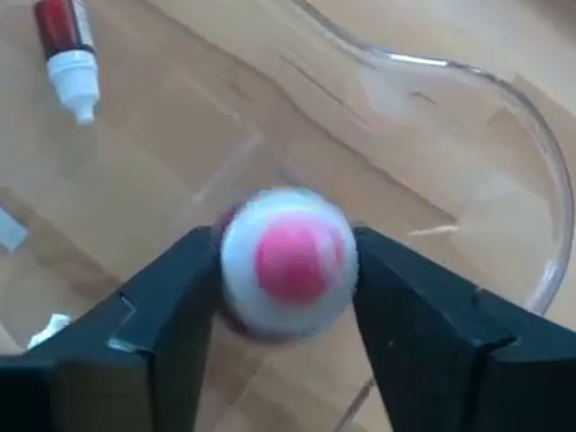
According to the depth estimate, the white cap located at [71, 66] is 19 cm from the camera.
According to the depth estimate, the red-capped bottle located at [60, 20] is 19 cm from the camera.
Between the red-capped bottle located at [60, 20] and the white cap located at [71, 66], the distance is 2 cm.
